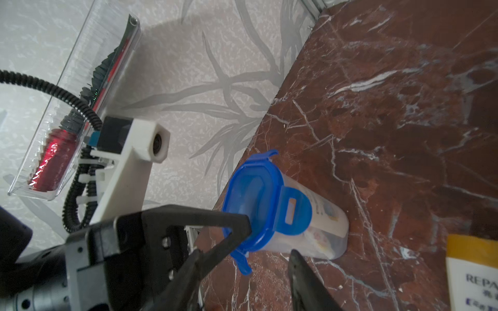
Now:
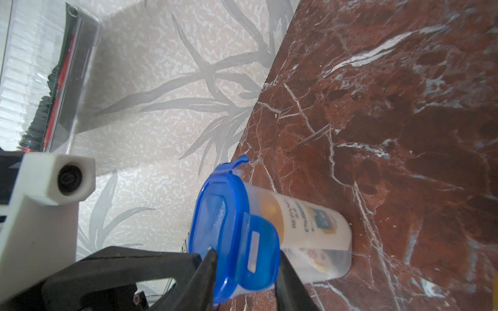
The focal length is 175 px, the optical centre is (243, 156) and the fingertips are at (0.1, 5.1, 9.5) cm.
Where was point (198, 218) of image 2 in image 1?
[231, 194]
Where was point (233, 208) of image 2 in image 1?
[272, 182]
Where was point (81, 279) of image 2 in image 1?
[168, 214]
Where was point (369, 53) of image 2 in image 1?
[365, 82]
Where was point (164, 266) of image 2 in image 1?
[225, 217]
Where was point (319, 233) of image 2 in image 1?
[326, 217]
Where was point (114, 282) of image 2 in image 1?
[189, 221]
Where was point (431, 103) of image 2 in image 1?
[409, 121]
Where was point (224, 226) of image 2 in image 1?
[262, 196]
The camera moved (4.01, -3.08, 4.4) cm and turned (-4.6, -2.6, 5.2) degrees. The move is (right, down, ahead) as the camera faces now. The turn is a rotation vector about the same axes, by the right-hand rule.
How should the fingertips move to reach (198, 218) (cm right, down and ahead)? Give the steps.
Match in image 1: (231, 194)
Lens distortion: small
Corrected for the turn = (231, 194) rotated by (4.6, 2.6, -5.2) degrees = (242, 180)
Shift in x = 242 - 198 = 44 px
Pixels from centre = 242 - 243 = -1 px
Depth = (focal length · move right - pixels from centre · move ahead) / shift = (175 · 4.01 - (-1) · 4.4) / 44 = (701.75 - (-4.4)) / 44 = 706.15 / 44 = 16.0 cm
Right of the camera ≈ -4.1 cm
Down from the camera ≈ 5.3 cm
From the fingertips = (right, down, depth) - fingertips = (-4.1, 5.3, 16.0) - (0.1, 5.1, 9.5) = (-4.2, 0.2, 6.5) cm
Is that point where the fingertips would close? no
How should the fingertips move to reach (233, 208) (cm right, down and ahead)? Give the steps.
Match in image 1: (272, 182)
Lens distortion: small
Corrected for the turn = (272, 182) rotated by (4.6, 2.6, -5.2) degrees = (282, 165)
Shift in x = 282 - 233 = 49 px
Pixels from centre = 282 - 243 = 39 px
Depth = (focal length · move right - pixels from centre · move ahead) / shift = (175 · 4.01 - 39 · 4.4) / 49 = (701.75 - 171.6) / 49 = 530.15 / 49 = 10.8 cm
Right of the camera ≈ -0.6 cm
Down from the camera ≈ 3.0 cm
From the fingertips = (right, down, depth) - fingertips = (-0.6, 3.0, 10.8) - (0.1, 5.1, 9.5) = (-0.7, -2.1, 1.3) cm
Is that point where the fingertips would close? no
